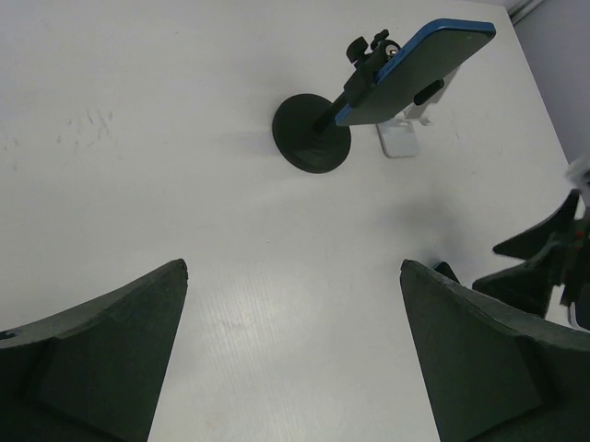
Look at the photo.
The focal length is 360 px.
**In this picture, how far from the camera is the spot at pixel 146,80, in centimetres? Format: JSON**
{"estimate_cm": 42}

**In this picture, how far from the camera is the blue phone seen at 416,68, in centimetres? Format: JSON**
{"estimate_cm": 29}

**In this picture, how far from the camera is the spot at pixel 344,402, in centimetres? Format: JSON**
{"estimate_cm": 42}

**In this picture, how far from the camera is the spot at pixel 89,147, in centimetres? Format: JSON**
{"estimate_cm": 37}

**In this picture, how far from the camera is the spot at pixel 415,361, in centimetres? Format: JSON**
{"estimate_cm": 47}

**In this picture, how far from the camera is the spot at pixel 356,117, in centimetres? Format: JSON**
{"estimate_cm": 35}

